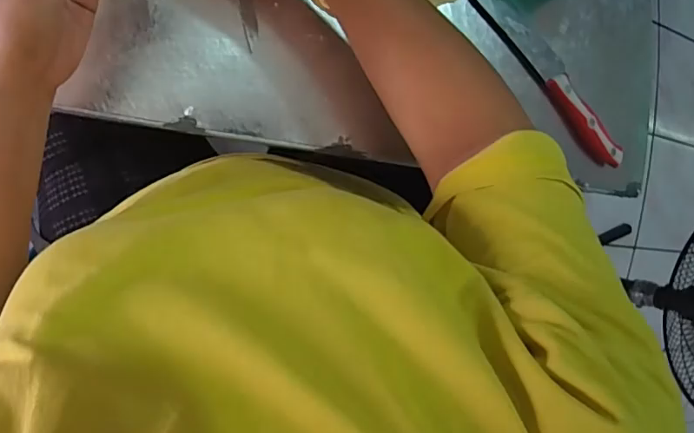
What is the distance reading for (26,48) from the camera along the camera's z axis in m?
0.23

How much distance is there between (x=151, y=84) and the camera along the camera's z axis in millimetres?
383

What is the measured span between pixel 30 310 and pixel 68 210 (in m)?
0.29

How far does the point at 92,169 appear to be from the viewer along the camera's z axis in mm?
468

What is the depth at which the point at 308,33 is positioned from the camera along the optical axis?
408 mm

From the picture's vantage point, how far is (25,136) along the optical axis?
10.44 inches

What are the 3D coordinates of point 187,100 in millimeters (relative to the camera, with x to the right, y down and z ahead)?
(-122, -90, 392)

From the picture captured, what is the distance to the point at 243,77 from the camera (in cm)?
40.2

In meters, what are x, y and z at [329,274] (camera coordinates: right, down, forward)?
(-0.007, 0.025, 0.233)

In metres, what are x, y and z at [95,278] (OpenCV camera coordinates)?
(-0.110, 0.031, 0.220)

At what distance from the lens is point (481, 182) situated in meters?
0.30

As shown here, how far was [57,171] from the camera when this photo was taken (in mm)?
463

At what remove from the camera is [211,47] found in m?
0.39
